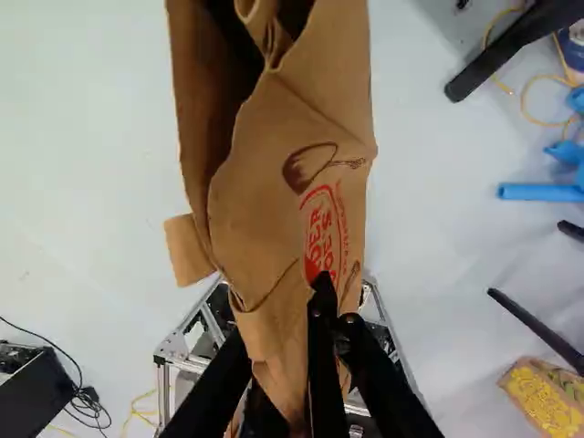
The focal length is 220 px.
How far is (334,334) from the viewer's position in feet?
0.401

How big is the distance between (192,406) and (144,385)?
6.018 ft

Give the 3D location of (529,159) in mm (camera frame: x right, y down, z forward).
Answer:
(796, -242, 733)

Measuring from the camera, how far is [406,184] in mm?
802

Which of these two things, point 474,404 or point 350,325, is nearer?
point 350,325

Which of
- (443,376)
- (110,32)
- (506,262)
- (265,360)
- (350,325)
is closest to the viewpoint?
(265,360)

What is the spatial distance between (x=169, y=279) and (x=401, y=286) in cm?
107.8

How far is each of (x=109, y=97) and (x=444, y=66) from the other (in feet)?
3.875

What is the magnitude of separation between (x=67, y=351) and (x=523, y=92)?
2.595 meters

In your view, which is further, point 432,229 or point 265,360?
point 432,229

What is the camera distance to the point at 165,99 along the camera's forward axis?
78.5 centimetres

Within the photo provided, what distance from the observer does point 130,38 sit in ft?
2.383

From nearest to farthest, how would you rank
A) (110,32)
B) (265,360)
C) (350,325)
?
(265,360), (350,325), (110,32)

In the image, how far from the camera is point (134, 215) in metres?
0.959

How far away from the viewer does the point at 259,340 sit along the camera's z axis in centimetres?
9.6

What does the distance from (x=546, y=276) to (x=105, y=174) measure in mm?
1887

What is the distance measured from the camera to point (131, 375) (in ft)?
4.370

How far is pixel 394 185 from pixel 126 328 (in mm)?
1551

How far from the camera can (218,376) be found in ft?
0.310

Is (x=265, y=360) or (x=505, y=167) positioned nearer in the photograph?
(x=265, y=360)

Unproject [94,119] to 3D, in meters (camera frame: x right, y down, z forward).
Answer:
(-0.810, -0.432, 0.831)

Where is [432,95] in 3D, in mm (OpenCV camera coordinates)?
(432, -434, 699)

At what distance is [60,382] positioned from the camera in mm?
1334
